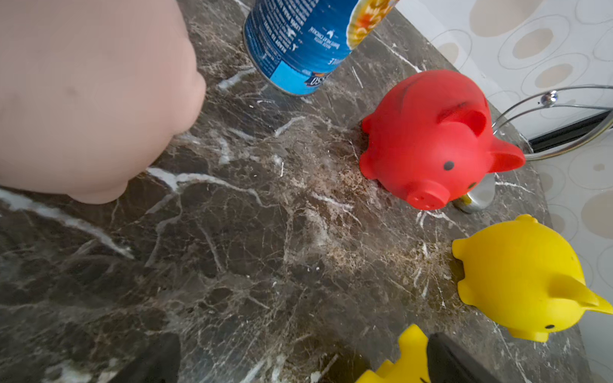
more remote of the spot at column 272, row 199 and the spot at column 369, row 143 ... the spot at column 369, row 143
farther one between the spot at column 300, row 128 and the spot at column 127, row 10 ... the spot at column 300, row 128
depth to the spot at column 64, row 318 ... 11.4cm
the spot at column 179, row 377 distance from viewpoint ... 13.1cm
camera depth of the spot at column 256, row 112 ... 20.9cm
